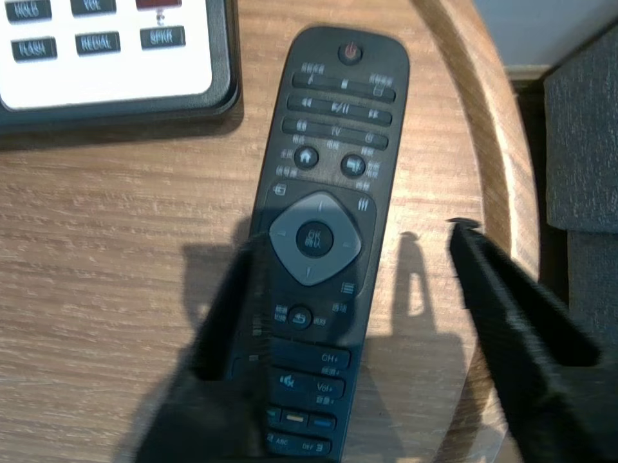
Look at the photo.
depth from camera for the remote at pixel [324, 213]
15.1cm.
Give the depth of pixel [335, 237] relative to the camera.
15.1cm.
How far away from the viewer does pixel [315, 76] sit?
15.5cm.
